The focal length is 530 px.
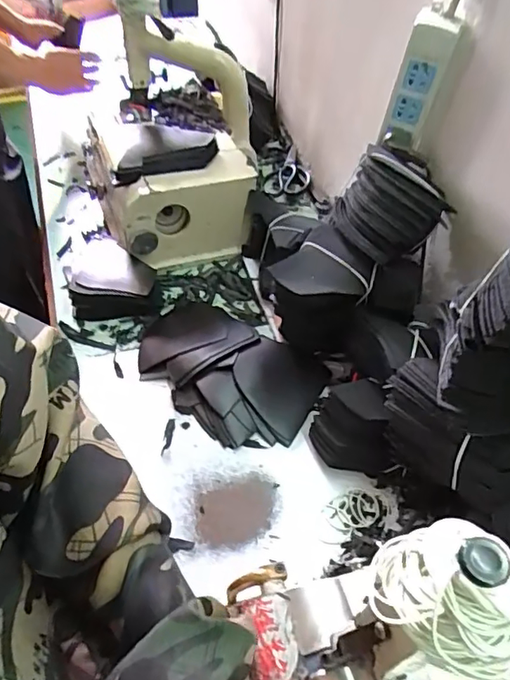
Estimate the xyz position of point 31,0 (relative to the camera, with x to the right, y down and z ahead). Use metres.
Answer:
(-0.965, -1.443, 2.405)

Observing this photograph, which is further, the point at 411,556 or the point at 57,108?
the point at 57,108

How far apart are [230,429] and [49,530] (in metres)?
0.375

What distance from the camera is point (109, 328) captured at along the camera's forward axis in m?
0.827

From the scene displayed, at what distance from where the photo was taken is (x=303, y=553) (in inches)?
23.67

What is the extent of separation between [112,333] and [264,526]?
15.33 inches

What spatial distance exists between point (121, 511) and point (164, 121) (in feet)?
2.530

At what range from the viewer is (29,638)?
13.58 inches

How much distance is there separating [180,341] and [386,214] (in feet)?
1.119

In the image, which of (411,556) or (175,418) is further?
(175,418)

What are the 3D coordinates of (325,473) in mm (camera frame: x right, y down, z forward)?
(91, 173, 673)

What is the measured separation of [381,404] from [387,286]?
148mm

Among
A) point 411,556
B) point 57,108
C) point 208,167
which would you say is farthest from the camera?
point 57,108

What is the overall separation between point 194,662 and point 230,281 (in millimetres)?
681

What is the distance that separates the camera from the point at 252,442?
2.288ft

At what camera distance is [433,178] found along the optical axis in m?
0.727

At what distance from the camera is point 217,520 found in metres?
0.623

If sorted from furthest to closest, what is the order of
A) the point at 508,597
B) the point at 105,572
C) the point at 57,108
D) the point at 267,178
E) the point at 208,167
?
the point at 57,108 > the point at 267,178 > the point at 208,167 > the point at 105,572 > the point at 508,597

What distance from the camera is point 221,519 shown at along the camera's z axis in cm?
62.4

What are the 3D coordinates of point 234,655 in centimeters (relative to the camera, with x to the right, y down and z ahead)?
(-1.2, 19.0, 30.0)

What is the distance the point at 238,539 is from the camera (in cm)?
61.0

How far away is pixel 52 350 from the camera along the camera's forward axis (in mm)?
343
